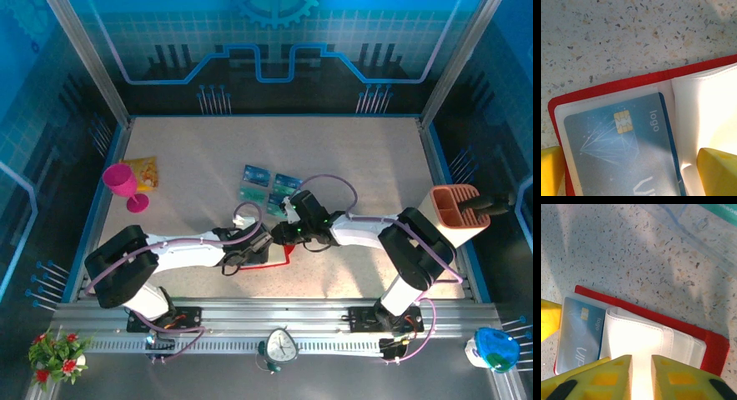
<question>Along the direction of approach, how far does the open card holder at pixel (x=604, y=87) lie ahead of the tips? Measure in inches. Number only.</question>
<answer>0.6</answer>
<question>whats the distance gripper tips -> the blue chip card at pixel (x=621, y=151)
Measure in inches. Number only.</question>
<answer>0.4</answer>
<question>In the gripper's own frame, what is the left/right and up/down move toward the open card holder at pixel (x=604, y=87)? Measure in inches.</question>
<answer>0.6 left and 1.5 up</answer>
